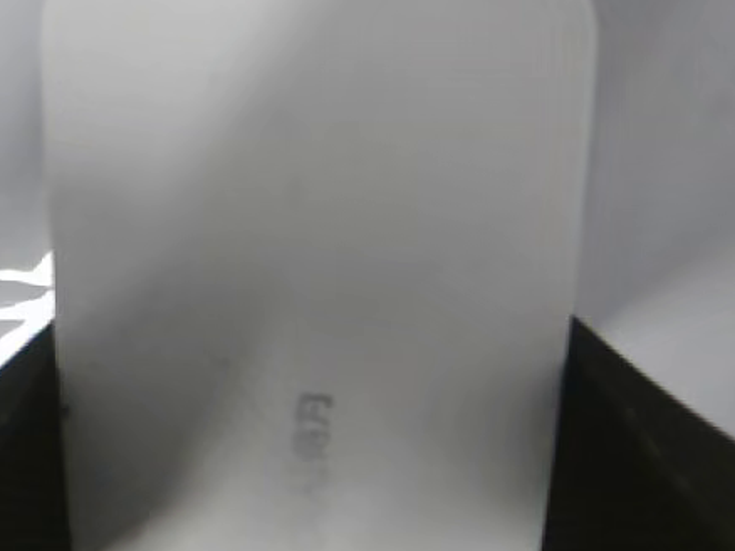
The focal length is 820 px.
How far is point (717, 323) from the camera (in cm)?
15.1
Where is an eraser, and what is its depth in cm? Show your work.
Location: (311, 254)
Edge pixels: (56, 261), (578, 261)
Apparent size = 578 - 56 = 522 px
Real size ≈ 6.1 cm
Distance from the camera = focal length · real size / apparent size = 820 · 6.1 / 522 = 9.6 cm
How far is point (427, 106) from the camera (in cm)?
9.2
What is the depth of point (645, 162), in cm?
14.1
